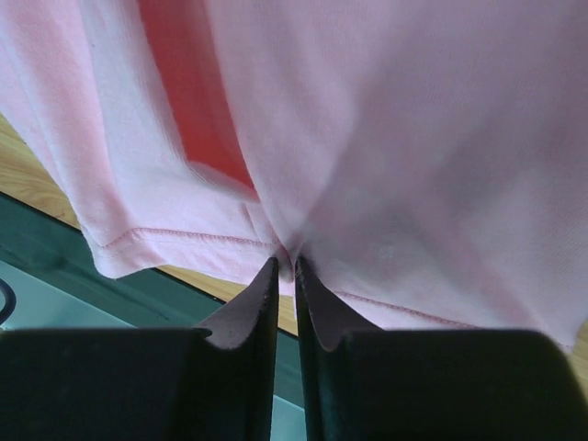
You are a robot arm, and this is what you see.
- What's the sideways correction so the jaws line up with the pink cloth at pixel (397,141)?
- About 2.8 cm to the right.
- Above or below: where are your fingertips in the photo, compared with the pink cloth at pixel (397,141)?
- In the photo, the fingertips are below the pink cloth at pixel (397,141).
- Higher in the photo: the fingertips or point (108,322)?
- In the photo, the fingertips appear higher than point (108,322).
